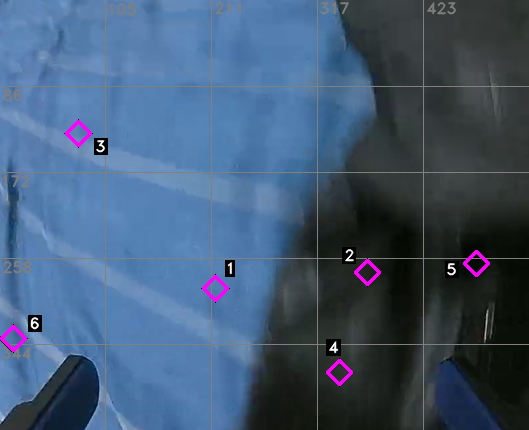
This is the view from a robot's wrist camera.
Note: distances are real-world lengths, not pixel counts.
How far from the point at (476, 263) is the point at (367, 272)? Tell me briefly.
Just about 50 mm.
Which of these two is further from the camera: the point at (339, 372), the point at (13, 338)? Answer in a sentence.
The point at (13, 338) is the farther one.
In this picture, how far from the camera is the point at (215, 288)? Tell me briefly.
About 217 mm.
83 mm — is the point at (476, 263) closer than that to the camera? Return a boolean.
False
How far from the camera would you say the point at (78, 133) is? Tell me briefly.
Estimated at 313 mm.
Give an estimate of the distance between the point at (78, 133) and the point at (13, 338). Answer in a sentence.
It's about 174 mm.
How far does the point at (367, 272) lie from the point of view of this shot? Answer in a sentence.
That's 181 mm.
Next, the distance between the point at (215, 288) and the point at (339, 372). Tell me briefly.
~80 mm
